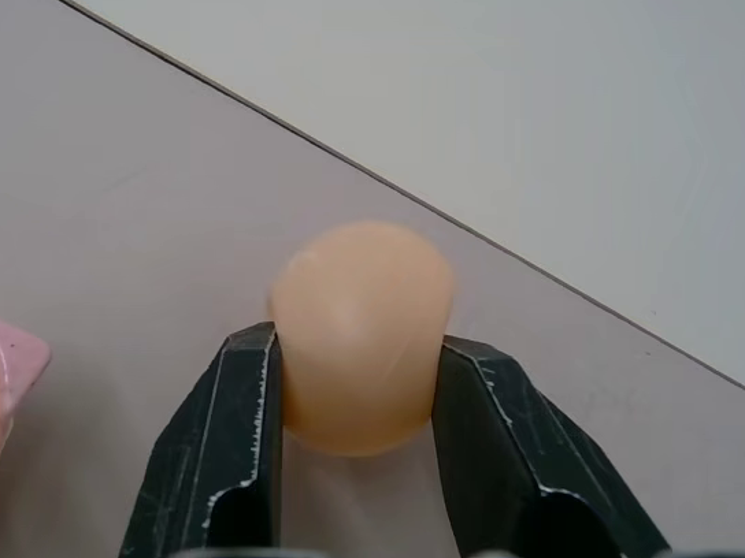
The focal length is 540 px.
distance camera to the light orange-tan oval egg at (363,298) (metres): 0.086
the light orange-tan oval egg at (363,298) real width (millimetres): 26
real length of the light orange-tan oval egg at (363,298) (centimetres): 4.2
